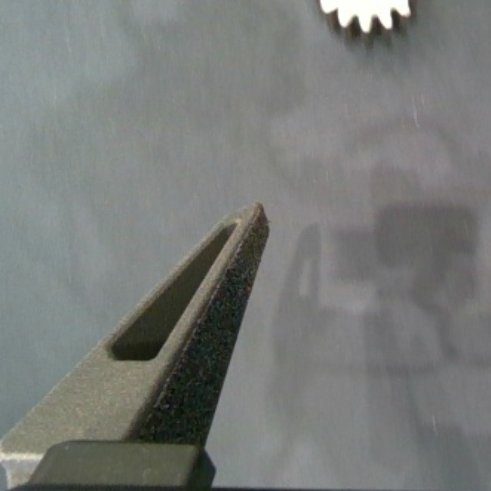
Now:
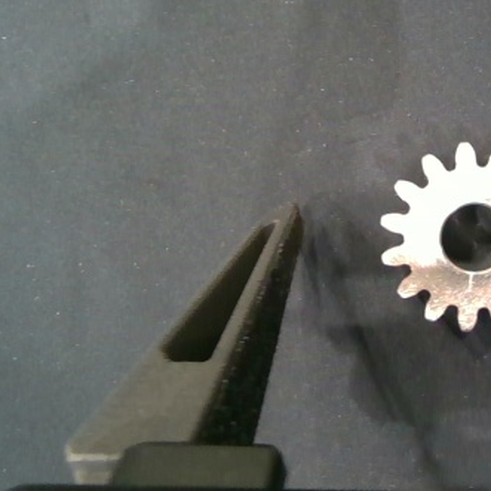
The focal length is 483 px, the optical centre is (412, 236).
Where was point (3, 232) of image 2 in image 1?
[43, 3]
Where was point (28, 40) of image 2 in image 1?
out of view
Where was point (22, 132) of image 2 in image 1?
out of view
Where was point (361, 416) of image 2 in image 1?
[306, 124]
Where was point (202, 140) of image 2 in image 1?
out of view
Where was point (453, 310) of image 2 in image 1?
[364, 48]
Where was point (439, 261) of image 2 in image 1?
out of view
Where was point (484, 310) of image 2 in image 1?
[385, 47]
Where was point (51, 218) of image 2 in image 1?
out of view
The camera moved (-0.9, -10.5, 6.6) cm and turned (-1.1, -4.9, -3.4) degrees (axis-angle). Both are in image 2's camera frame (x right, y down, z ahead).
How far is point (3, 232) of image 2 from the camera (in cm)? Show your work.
Match in image 1: (43, 3)
Lens distortion: too large to triangulate
Depth ≈ 13.5 cm
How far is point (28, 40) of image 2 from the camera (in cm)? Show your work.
Match in image 1: out of view, so can't triangulate
Depth ≈ 13.1 cm
